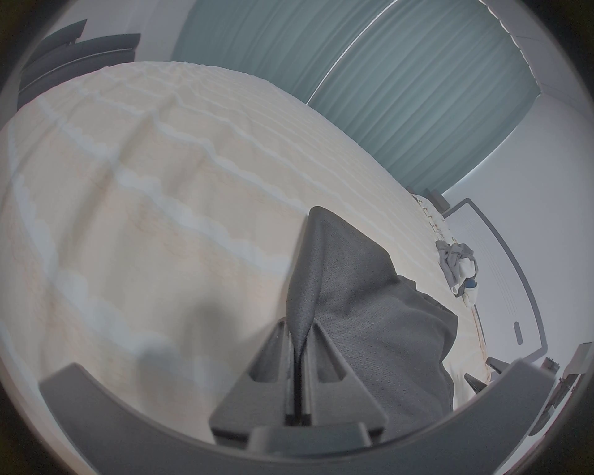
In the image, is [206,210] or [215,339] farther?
[206,210]

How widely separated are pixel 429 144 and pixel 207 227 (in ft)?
6.209

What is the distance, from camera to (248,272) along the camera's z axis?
3.83 inches

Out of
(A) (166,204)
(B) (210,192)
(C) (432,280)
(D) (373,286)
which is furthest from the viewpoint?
(C) (432,280)

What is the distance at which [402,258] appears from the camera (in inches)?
10.24

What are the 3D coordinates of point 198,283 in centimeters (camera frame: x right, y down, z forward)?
(-5.1, 2.4, 7.5)

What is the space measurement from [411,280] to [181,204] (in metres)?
0.300

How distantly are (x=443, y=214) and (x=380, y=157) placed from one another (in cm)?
86.0

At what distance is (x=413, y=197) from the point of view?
121.5cm

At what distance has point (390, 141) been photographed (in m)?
1.215

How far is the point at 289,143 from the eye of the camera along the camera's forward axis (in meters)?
0.254

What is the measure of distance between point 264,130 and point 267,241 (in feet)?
0.692

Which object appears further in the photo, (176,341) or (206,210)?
(206,210)

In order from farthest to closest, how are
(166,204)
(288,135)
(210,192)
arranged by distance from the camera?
(288,135), (210,192), (166,204)

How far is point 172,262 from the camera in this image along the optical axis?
71 mm

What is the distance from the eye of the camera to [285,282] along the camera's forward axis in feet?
0.355

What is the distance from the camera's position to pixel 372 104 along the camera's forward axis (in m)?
1.037

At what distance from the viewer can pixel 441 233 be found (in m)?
0.866

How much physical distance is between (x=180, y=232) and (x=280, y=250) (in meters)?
0.070

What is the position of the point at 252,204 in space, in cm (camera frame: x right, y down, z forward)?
(-3.6, -2.8, 13.1)

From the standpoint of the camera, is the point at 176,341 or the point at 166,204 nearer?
the point at 176,341

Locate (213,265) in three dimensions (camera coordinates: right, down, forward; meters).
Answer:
(-0.047, 0.016, 0.085)

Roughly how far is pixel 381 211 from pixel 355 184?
86mm
